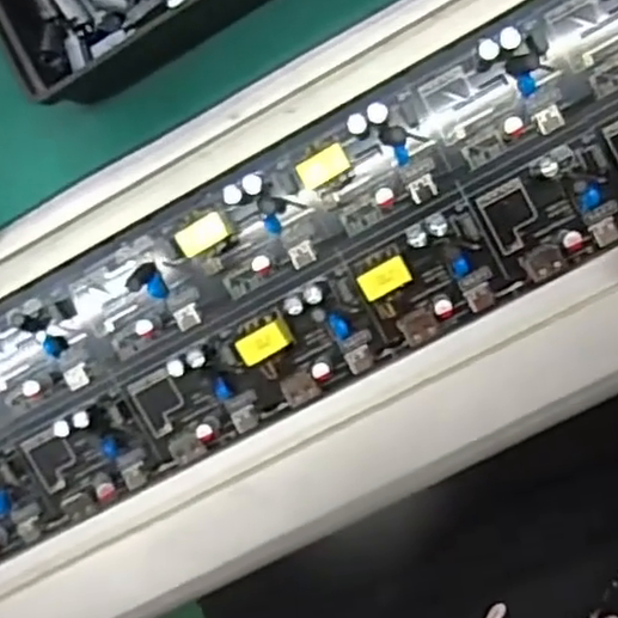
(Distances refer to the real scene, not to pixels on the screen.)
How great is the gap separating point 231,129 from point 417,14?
78mm

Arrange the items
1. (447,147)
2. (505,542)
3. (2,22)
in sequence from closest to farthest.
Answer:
(2,22) → (447,147) → (505,542)

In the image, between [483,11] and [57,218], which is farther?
[57,218]

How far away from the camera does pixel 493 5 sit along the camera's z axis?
0.273 m

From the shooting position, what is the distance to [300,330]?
0.991ft

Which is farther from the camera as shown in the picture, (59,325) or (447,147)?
(59,325)

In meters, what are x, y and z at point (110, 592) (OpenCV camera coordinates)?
(-0.079, 0.113, 0.315)

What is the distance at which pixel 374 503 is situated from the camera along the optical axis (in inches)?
11.68

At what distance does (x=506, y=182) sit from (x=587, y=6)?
6.8cm

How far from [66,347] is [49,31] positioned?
0.120 meters

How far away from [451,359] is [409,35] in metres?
0.120

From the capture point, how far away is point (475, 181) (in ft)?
0.937

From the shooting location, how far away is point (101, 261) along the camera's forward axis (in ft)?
1.018

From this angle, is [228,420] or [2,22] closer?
[2,22]

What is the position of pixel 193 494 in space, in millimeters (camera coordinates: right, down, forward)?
(-45, 73, 308)

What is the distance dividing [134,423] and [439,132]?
166 mm

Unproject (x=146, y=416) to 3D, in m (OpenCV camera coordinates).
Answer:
(-0.065, 0.043, 0.315)

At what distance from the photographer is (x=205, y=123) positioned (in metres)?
0.285

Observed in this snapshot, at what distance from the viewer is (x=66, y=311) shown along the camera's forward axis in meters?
0.315

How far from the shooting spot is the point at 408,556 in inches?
18.35

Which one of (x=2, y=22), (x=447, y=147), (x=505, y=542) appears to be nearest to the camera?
(x=2, y=22)

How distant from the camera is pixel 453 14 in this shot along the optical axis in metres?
0.274
